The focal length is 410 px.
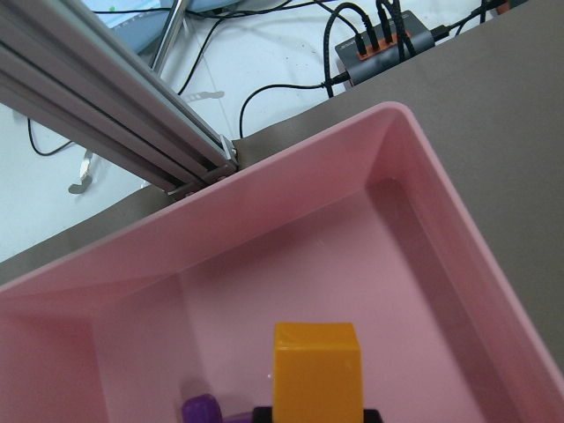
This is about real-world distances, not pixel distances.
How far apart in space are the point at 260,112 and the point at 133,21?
0.231m

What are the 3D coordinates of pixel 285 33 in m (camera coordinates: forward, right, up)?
(0.522, 0.004, 0.226)

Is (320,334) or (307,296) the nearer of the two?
(320,334)

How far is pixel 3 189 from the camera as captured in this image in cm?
60.0

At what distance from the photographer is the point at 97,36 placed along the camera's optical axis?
201mm

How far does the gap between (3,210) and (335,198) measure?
51.6 centimetres

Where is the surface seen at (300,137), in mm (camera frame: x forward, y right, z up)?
(359, 15, 64)

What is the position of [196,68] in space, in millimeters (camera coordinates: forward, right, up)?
(550, -117, 191)

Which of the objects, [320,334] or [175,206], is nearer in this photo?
[320,334]

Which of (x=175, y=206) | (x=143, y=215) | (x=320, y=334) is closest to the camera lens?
(x=320, y=334)

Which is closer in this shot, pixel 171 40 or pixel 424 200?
pixel 424 200

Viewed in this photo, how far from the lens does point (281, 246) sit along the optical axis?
33.8 centimetres

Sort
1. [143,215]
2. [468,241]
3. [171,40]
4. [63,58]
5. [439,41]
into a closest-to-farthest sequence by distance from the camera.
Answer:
[63,58] < [468,241] < [143,215] < [439,41] < [171,40]

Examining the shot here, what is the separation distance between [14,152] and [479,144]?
632 millimetres

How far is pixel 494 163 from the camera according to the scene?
0.307m

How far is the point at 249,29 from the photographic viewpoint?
0.539m

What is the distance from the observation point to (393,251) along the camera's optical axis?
1.020 ft

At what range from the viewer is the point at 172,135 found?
0.291 meters

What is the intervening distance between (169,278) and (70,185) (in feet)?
0.955

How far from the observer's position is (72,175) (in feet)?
1.861

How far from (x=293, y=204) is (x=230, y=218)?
49 mm

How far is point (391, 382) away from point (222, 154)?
0.704ft

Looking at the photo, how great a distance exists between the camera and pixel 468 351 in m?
0.279
